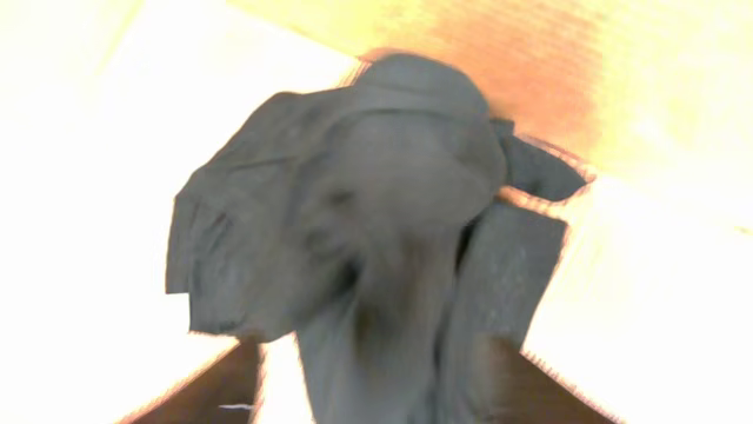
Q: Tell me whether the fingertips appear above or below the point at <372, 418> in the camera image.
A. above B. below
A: A
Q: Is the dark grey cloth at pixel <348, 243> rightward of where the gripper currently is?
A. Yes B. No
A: B
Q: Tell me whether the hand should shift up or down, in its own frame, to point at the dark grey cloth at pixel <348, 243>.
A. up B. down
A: B
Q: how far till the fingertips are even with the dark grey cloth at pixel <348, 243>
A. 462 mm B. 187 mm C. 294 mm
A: B
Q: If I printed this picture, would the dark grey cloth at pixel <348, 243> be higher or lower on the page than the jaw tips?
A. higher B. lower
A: A
